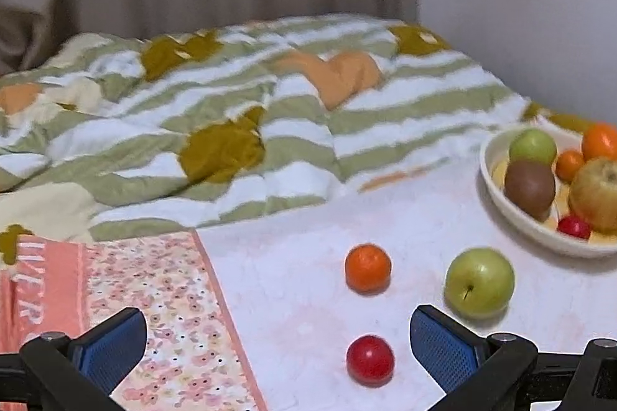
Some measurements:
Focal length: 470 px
I'm about to grab the small red tomato at pixel (369, 356). How wide is it? Answer: About 3.2 cm.
Ranking the small red tomato at pixel (369, 356) and the green round fruit at pixel (535, 146) by distance from the camera, which comes out farther? Answer: I think the green round fruit.
